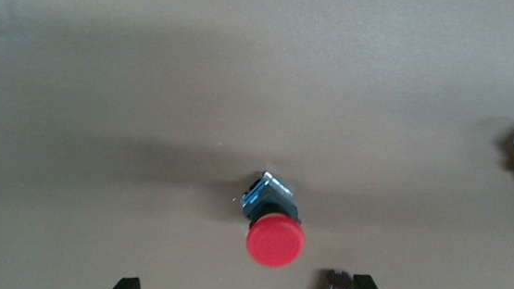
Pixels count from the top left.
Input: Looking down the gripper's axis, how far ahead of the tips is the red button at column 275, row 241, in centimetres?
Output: The red button at column 275, row 241 is 6.4 centimetres ahead.
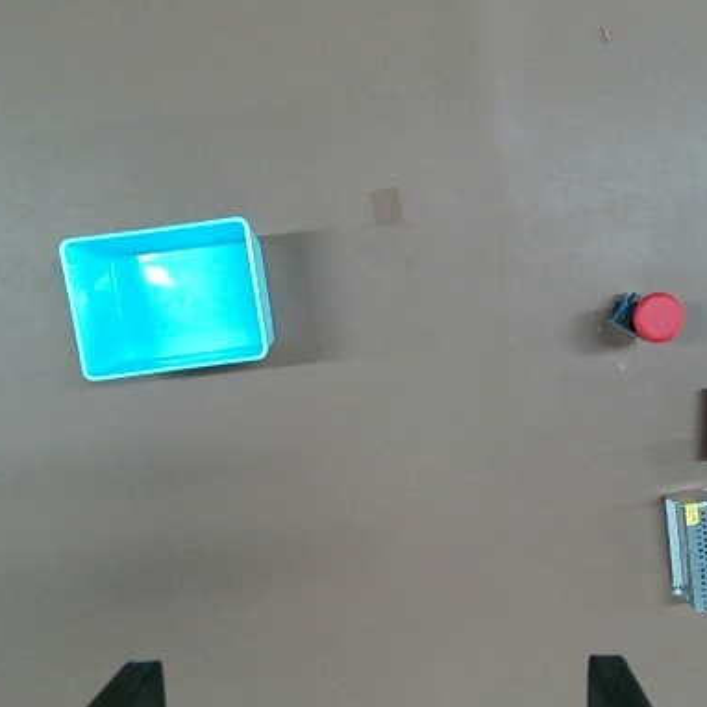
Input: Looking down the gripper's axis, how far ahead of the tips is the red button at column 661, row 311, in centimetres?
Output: The red button at column 661, row 311 is 38.7 centimetres ahead.
